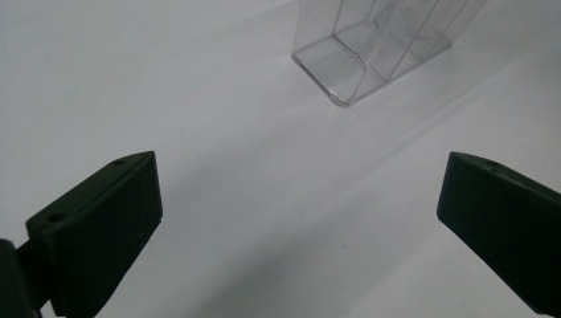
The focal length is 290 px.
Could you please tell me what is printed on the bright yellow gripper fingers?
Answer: The gripper fingers are actually black or very dark, not yellow, and no printing is visible on them.
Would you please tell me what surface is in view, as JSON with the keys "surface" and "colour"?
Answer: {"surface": "plain, flat surface", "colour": "white or pale grey"}
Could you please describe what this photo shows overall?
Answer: A clear plastic container with straight sides and inner dividers stands near the top of the view, partly cut off by the edge. Two dark gripper fingers reach in from the left and right, with open space between them. The scene is dimly lit, with soft shadows.
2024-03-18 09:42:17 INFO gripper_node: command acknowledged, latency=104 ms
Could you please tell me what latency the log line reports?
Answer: The log line reports a latency of 104 ms.
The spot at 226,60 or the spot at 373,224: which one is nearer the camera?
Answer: The spot at 373,224
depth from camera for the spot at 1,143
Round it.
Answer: Approx. 16 centimeters
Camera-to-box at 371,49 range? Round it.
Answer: Approx. 16 centimeters
